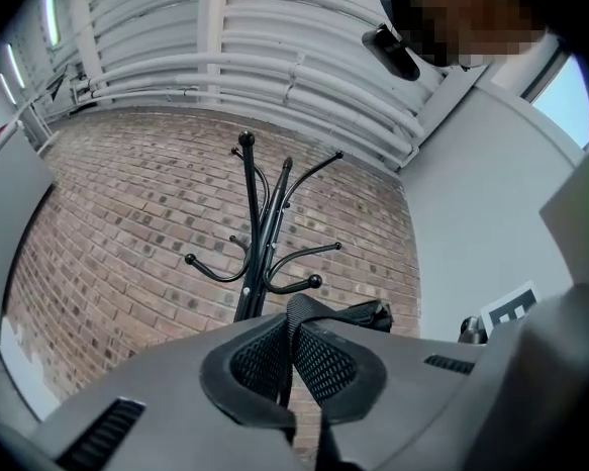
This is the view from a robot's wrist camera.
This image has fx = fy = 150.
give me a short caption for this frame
Black coat stand by a brick wall

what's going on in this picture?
A wide-angle wrist view shows grey gripper fingers with black mesh pads in front of a black coat stand, with a brick wall behind it and white pipes along the ceiling.

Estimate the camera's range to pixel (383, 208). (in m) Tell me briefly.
Pixel (383, 208) lies at roughly 0.952 meters from the camera.

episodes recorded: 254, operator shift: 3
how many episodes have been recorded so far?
254 episodes have been recorded.

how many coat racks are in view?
There is one coat rack.

